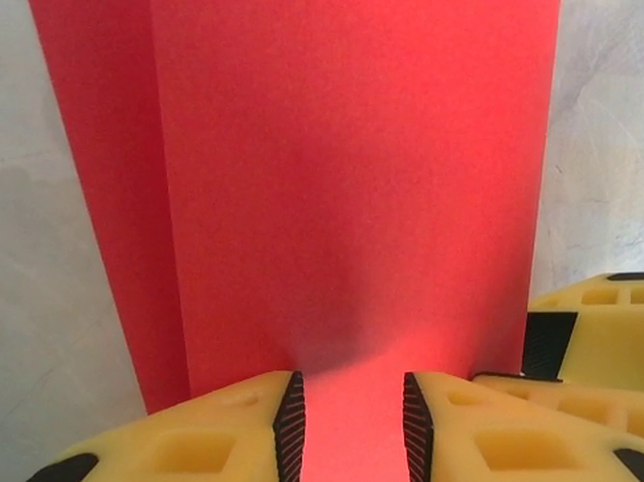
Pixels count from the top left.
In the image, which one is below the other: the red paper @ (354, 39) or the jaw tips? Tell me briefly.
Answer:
The jaw tips appear below the red paper @ (354, 39) in the image.
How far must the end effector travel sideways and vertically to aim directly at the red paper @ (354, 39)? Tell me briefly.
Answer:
That's 0.0 in to the right and 2.3 in up.
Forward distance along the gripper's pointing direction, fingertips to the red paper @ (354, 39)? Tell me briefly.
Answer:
It's 0.8 in.
